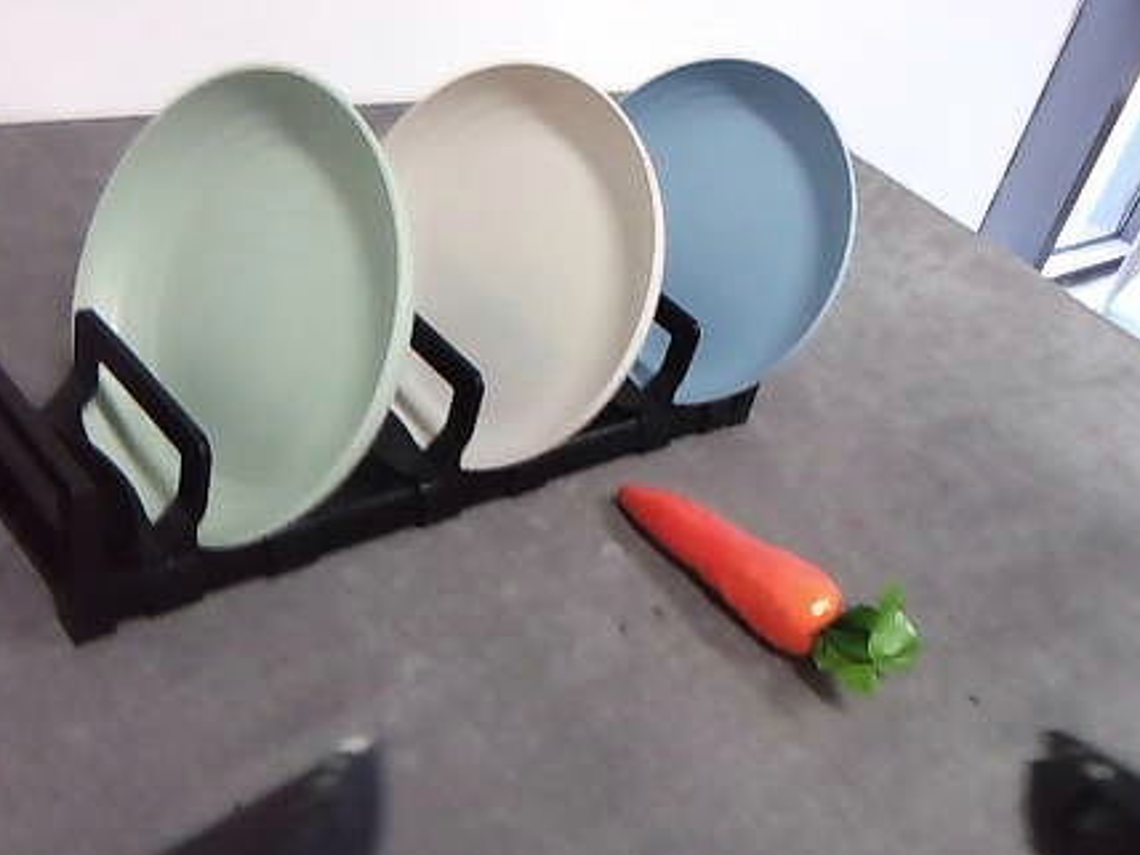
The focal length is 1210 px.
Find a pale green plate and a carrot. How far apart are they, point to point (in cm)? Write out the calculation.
Pale green plate: pixel (246, 251), depth: about 53.3 cm
Carrot: pixel (784, 597), depth: about 56.5 cm
Gap across the image: about 28.4 cm
Depth gap = 56.5 - 53.3 = 3.2 cm
Straight-line distance = sqrt(gap across the image^2 + depth gap^2) = sqrt(28.4^2 + 3.2^2) = 28.6 cm
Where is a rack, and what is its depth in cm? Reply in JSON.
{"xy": [110, 563], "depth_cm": 48.0}
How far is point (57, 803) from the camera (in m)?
0.43
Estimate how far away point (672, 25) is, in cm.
111.7
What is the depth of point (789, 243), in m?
0.68
